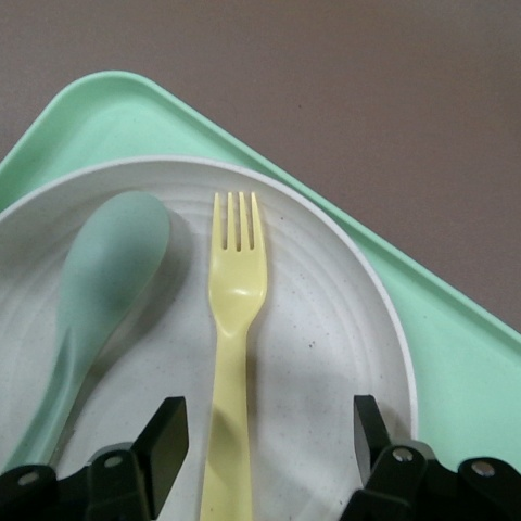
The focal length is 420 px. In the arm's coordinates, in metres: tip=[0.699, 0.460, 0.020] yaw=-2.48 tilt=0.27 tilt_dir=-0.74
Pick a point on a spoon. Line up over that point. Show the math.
Spoon: pixel (115, 255)
Going straight down, the gripper lands at: (273, 408)
Gap right in the picture ~ -0.059 m
Gap up in the picture ~ 0.062 m
Picture right, in the arm's axes = (cos(yaw), sin(yaw)) = (cos(-2.48), sin(-2.48)) = (-0.789, -0.614)
Picture up, in the arm's axes = (-sin(yaw), cos(yaw)) = (0.614, -0.789)
Move = gap right * picture right + gap up * picture up = -0.059 * (-0.789, -0.614) + 0.062 * (0.614, -0.789) = (0.085, -0.013) m
New position = tip + move = (0.699, 0.460) + (0.085, -0.013) = (0.784, 0.447) m
Distance to move = sqrt(0.085**2 + (-0.013)**2) = 0.086 m
Lined up to begin with (within 0.02 m)? 0.086 >= 0.02, so no
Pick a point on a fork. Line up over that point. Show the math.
Fork: pixel (238, 257)
Going straight down, the gripper lands at: (273, 408)
Gap right in the picture ~ -0.014 m
Gap up in the picture ~ 0.064 m
Picture right, in the arm's axes = (cos(yaw), sin(yaw)) = (cos(-2.48), sin(-2.48)) = (-0.789, -0.614)
Picture up, in the arm's axes = (-sin(yaw), cos(yaw)) = (0.614, -0.789)
Move = gap right * picture right + gap up * picture up = -0.014 * (-0.789, -0.614) + 0.064 * (0.614, -0.789) = (0.050, -0.042) m
New position = tip + move = (0.699, 0.460) + (0.050, -0.042) = (0.749, 0.418) m
Distance to move = sqrt(0.050**2 + (-0.042)**2) = 0.065 m
Lined up to begin with (within 0.02 m)? 0.065 >= 0.02, so no
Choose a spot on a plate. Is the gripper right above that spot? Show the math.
Plate: pixel (328, 342)
Going straight down, the gripper lands at: (273, 408)
Gap right in the picture ~ 0.024 m
Gap up in the picture ~ 0.027 m
Picture right, in the arm's axes = (cos(yaw), sin(yaw)) = (cos(-2.48), sin(-2.48)) = (-0.789, -0.614)
Picture up, in the arm's axes = (-sin(yaw), cos(yaw)) = (0.614, -0.789)
Move = gap right * picture right + gap up * picture up = 0.024 * (-0.789, -0.614) + 0.027 * (0.614, -0.789) = (-0.002, -0.036) m
New position = tip + move = (0.699, 0.460) + (-0.002, -0.036) = (0.697, 0.424) m
Distance to move = sqrt((-0.002)**2 + (-0.036)**2) = 0.036 m
Lined up (within 0.02 m)? 0.036 >= 0.02, so no
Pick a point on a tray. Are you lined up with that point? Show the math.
Tray: pixel (498, 398)
Going straight down, the gripper lands at: (273, 408)
Gap right in the picture ~ 0.095 m
Gap up in the picture ~ 0.002 m
Picture right, in the arm's axes = (cos(yaw), sin(yaw)) = (cos(-2.48), sin(-2.48)) = (-0.789, -0.614)
Picture up, in the arm's axes = (-sin(yaw), cos(yaw)) = (0.614, -0.789)
Move = gap right * picture right + gap up * picture up = 0.095 * (-0.789, -0.614) + 0.002 * (0.614, -0.789) = (-0.074, -0.060) m
New position = tip + move = (0.699, 0.460) + (-0.074, -0.060) = (0.625, 0.400) m
Distance to move = sqrt((-0.074)**2 + (-0.060)**2) = 0.095 m
Lined up (within 0.02 m)? 0.095 >= 0.02, so no
